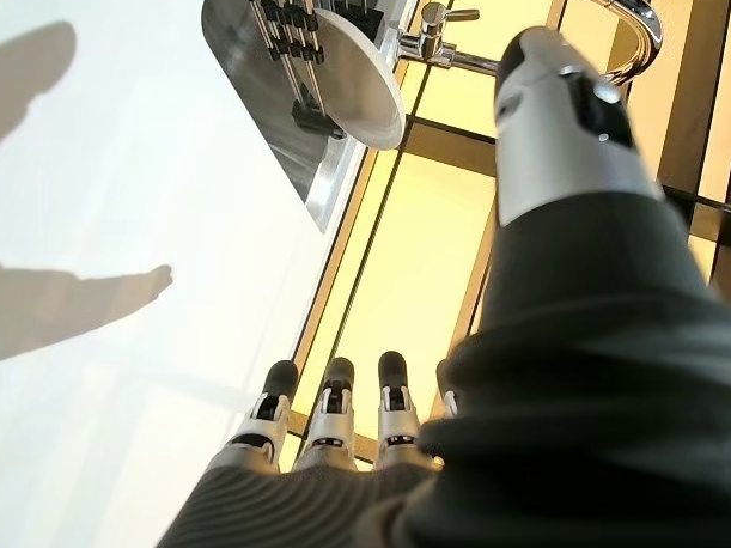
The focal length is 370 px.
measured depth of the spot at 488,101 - 72 centimetres
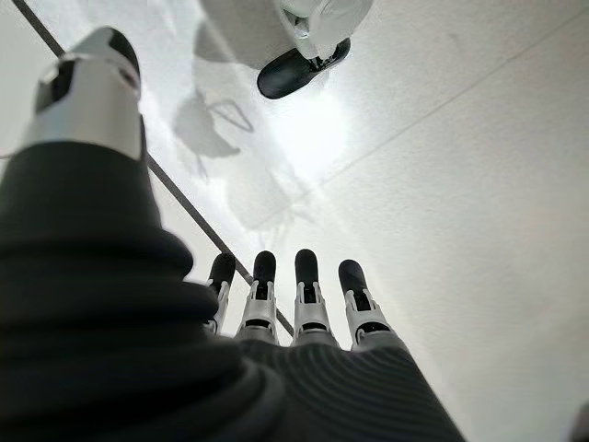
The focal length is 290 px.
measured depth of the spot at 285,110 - 58 centimetres
